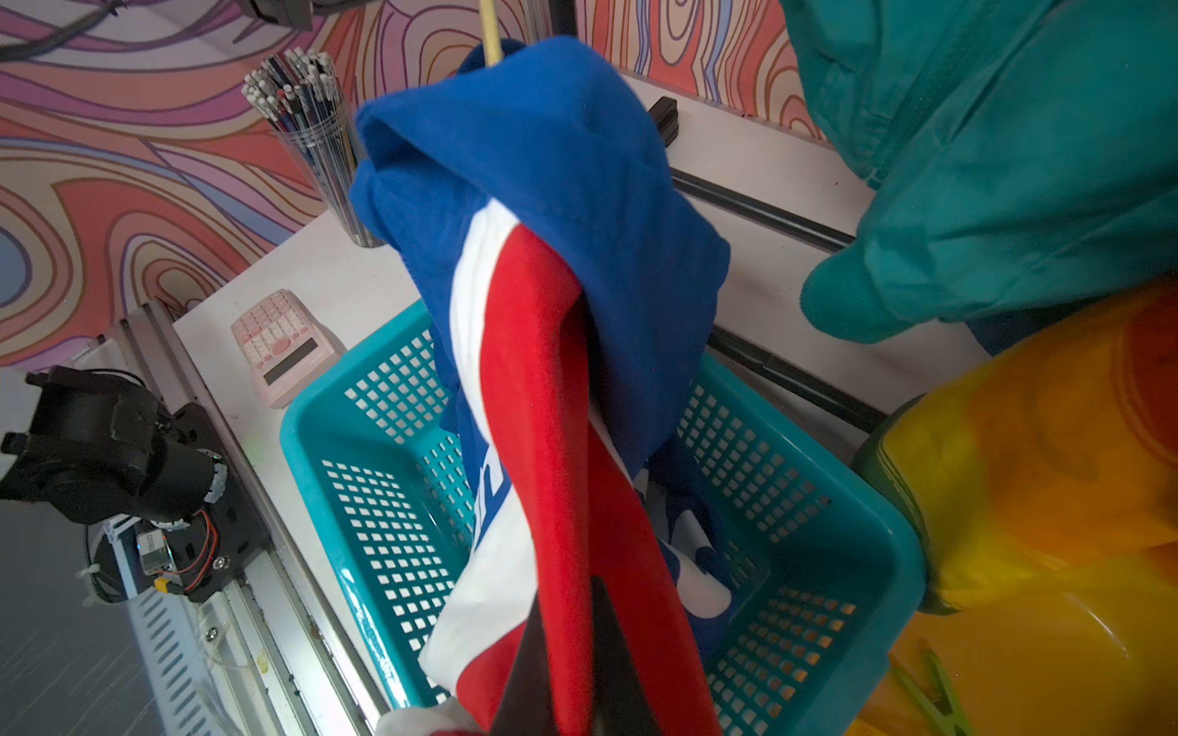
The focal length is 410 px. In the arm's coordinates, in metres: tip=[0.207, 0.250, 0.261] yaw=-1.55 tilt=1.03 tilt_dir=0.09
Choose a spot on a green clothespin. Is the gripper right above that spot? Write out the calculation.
Green clothespin: at (942, 711)
Spot straight below the gripper: (605, 632)
Offset right in the image ≈ 0.213 m
Offset up in the image ≈ -0.037 m
Image right, in the arm's axes = (cos(yaw), sin(yaw)) = (cos(-1.55), sin(-1.55)) = (0.021, -1.000)
Image up, in the arm's axes = (-sin(yaw), cos(yaw)) = (1.000, 0.021)
Move = offset right × image right + offset up × image up = 0.213 × (0.021, -1.000) + (-0.037) × (1.000, 0.021) = (-0.033, -0.214) m
Target = tip + move = (0.207, 0.250) + (-0.033, -0.214) = (0.174, 0.036) m
Length of the move = √((-0.033)² + (-0.214)²) = 0.217 m
Lined up (within 0.02 m)? 0.217 ≥ 0.02, so no
